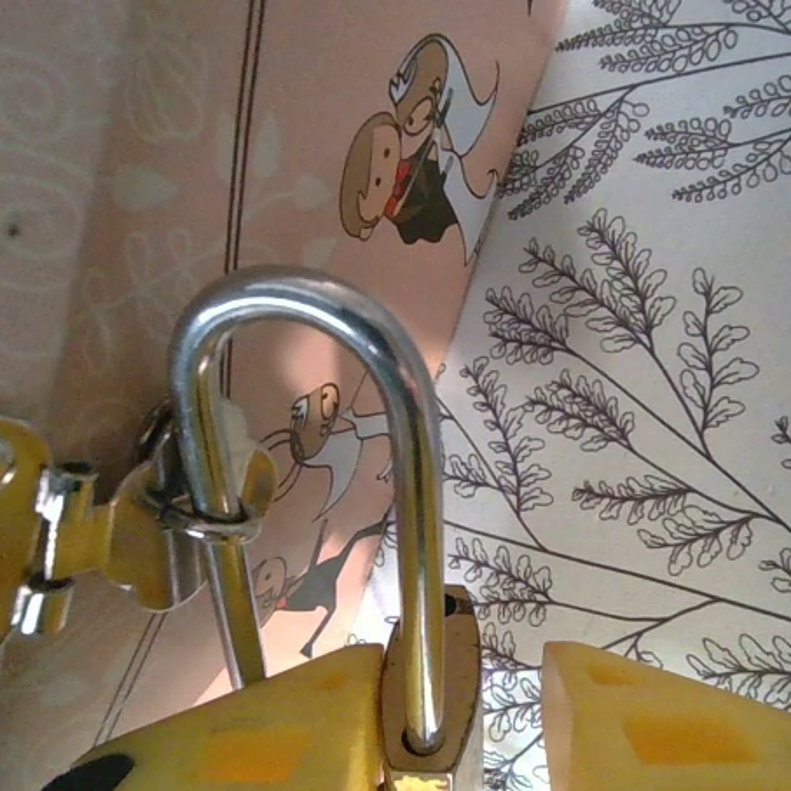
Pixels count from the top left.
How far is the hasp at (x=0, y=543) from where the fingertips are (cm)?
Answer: about 6.1 cm
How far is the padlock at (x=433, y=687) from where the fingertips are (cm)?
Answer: about 2.0 cm
